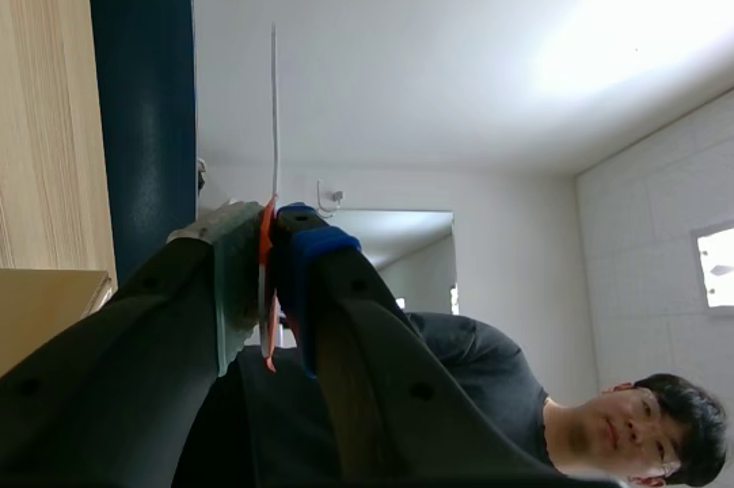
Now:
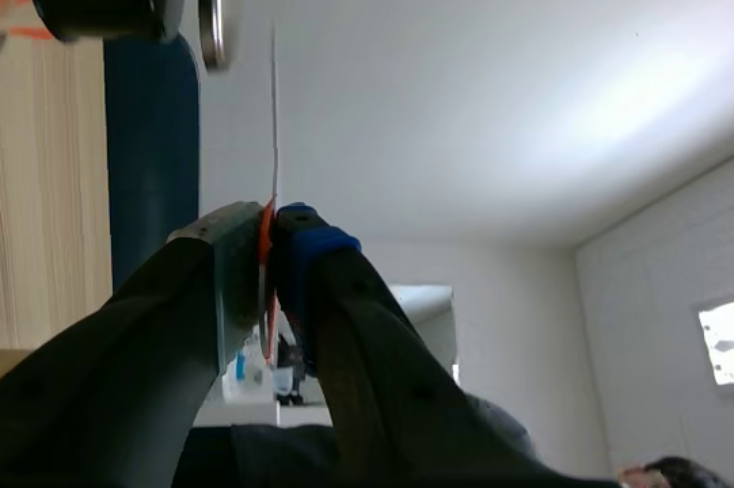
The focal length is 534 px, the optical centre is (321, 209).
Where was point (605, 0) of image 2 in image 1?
out of view
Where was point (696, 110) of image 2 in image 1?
[712, 30]
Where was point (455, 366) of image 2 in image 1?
[453, 291]
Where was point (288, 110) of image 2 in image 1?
[286, 32]
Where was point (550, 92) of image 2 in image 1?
[560, 11]
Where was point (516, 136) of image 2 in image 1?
[522, 59]
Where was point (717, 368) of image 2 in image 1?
[710, 291]
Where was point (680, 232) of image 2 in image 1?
[684, 158]
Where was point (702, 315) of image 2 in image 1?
[700, 240]
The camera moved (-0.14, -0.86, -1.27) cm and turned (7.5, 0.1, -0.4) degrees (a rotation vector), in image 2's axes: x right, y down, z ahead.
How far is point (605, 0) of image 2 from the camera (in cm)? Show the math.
In image 1: out of view, so can't triangulate
Estimated depth ~ 124.3 cm
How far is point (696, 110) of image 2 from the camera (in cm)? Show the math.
In image 1: (712, 30)
Lens distortion: too large to triangulate
Estimated depth ~ 162.6 cm
